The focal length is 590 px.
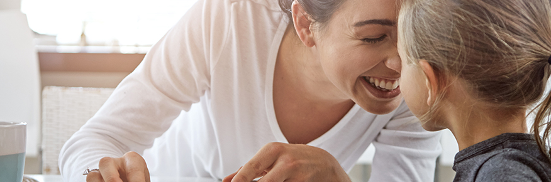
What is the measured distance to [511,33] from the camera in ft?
2.03

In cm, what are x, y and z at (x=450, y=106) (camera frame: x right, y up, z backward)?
(21, -2, -71)

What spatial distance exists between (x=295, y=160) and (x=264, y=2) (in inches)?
19.4

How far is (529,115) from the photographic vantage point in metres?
0.69

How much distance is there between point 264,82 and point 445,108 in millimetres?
532

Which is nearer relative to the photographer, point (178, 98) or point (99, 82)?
point (178, 98)

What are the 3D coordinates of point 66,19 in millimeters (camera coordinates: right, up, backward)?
(-1557, 537, -4284)

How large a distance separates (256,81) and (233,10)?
154 millimetres

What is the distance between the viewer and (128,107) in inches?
41.5

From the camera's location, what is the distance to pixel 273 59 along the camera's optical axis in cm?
117

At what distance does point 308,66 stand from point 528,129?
525mm

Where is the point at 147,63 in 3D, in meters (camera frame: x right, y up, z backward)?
(-0.25, 0.05, -1.11)

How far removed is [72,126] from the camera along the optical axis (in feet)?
4.63

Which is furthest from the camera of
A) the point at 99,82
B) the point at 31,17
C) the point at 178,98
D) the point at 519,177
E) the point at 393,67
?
the point at 31,17

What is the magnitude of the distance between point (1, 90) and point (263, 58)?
1430 mm

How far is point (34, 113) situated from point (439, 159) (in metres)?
1.53

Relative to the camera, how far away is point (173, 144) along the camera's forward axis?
55.4 inches

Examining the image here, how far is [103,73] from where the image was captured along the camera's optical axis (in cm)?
234

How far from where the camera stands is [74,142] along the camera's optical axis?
3.22 feet

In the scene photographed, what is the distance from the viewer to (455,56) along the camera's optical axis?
0.66m

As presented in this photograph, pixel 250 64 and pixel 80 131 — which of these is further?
pixel 250 64

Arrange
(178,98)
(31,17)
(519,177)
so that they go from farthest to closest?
(31,17) > (178,98) > (519,177)
